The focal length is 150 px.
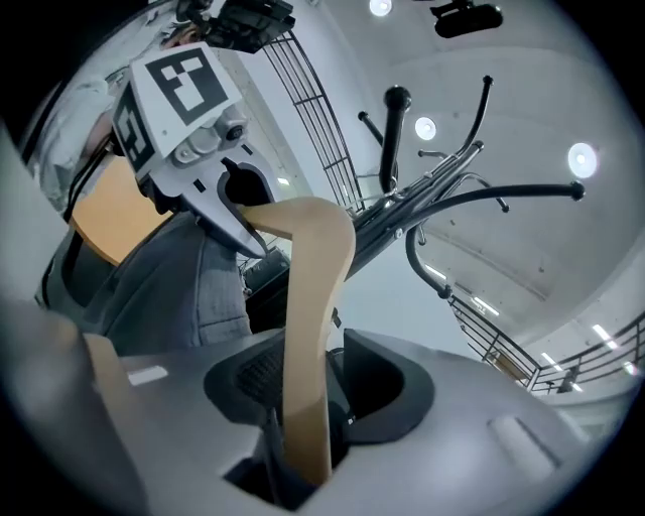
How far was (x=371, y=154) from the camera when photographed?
12.640 feet

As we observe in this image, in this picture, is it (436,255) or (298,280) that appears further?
(436,255)

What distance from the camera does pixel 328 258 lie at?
0.10m

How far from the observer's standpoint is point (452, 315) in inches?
66.63

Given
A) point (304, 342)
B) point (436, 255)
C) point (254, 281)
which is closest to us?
point (304, 342)

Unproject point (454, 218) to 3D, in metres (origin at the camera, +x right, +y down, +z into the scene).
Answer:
(4.110, -1.171, 3.835)

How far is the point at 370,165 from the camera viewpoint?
4032mm

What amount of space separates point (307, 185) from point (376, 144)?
7.869 ft

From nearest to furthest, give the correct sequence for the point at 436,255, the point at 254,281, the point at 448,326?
the point at 448,326
the point at 254,281
the point at 436,255

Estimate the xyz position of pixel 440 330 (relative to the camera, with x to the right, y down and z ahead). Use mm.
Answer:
(1588, 1006, 1626)

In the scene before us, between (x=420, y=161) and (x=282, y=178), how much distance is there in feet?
13.30

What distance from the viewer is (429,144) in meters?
2.93

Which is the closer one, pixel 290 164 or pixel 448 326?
pixel 448 326

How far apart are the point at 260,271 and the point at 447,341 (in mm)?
3331

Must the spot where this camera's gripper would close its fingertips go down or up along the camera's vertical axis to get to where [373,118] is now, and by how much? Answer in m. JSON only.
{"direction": "up", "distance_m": 3.783}

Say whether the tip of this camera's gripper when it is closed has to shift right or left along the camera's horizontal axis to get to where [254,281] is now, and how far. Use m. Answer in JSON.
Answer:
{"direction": "left", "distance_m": 1.336}

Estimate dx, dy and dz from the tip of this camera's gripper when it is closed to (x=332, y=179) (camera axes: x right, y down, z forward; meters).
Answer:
(0.253, -2.092, 3.740)

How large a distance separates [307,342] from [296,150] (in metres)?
4.03

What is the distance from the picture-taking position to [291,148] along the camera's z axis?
10.083 feet

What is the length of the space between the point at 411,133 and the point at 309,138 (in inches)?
105.37

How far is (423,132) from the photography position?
8.243ft

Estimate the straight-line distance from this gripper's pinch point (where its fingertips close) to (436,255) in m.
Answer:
6.84

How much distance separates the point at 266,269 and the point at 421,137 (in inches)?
180.39

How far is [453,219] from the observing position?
12.743ft

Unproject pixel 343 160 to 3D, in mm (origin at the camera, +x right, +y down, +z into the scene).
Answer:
(523, -2454, 3549)

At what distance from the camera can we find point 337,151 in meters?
3.40

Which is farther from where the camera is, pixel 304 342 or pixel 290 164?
pixel 290 164
